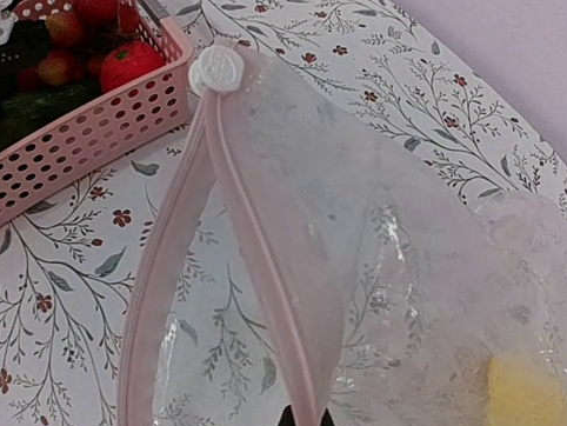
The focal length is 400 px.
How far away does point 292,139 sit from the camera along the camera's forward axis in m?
0.359

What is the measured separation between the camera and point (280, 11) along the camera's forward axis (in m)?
0.449

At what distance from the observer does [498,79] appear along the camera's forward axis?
1.410 feet

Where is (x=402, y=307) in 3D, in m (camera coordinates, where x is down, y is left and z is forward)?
(0.072, -0.091, 0.291)

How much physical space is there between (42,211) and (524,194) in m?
0.457

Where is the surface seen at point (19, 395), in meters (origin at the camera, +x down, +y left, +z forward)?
(0.139, 0.203, 0.239)

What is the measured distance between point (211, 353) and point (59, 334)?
120 millimetres

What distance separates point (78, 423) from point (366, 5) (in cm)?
55.0

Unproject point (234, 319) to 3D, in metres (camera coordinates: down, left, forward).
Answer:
(0.078, 0.036, 0.285)

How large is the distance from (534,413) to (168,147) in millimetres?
383

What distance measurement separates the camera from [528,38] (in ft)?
1.193

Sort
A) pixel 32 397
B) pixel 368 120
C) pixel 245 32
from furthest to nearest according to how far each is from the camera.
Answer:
1. pixel 245 32
2. pixel 368 120
3. pixel 32 397

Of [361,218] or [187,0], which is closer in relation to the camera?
[361,218]

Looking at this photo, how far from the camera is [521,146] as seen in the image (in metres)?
0.386

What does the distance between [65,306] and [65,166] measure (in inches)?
4.43

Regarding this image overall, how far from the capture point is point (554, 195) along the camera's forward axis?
360 millimetres

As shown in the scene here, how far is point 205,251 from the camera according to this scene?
12.09 inches

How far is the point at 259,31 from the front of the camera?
0.428m

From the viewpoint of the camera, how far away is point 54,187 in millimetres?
306

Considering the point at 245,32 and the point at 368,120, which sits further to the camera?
the point at 245,32

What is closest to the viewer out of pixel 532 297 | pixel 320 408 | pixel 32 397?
pixel 320 408

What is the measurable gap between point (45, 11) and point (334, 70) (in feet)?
1.073

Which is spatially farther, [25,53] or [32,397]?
[32,397]
